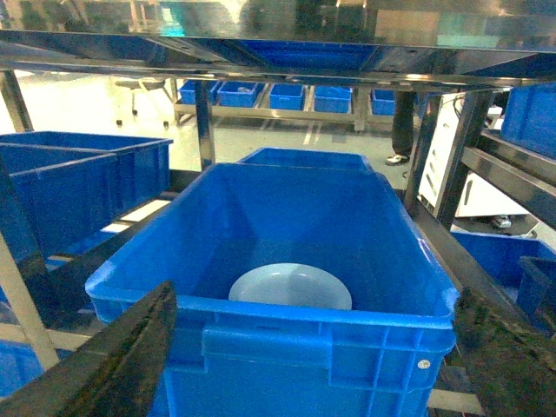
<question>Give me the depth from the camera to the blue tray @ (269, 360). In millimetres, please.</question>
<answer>275</answer>
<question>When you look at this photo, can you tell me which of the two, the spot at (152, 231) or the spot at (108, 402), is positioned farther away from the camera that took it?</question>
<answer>spot at (152, 231)</answer>
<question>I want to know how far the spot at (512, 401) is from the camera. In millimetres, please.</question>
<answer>77</answer>
